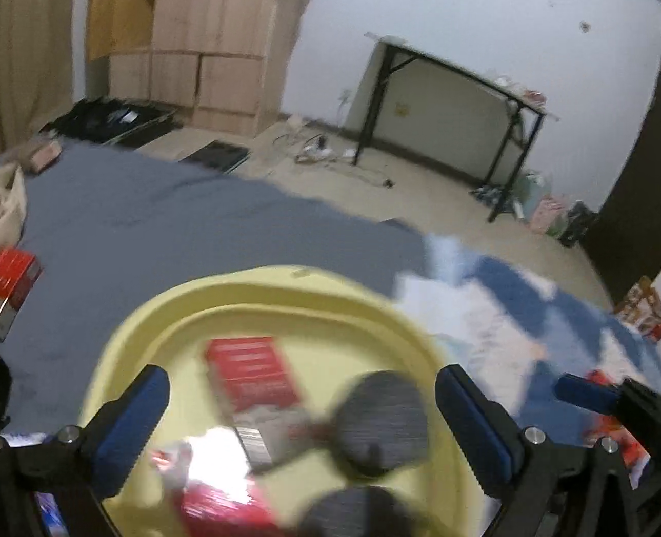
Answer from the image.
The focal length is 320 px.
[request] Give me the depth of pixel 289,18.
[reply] about 128.0 cm
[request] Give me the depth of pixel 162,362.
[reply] about 17.6 cm
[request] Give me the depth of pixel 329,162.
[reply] about 151.9 cm
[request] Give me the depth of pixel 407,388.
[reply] about 17.8 cm
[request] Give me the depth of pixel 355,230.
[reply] about 34.0 cm
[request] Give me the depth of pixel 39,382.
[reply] about 13.9 cm
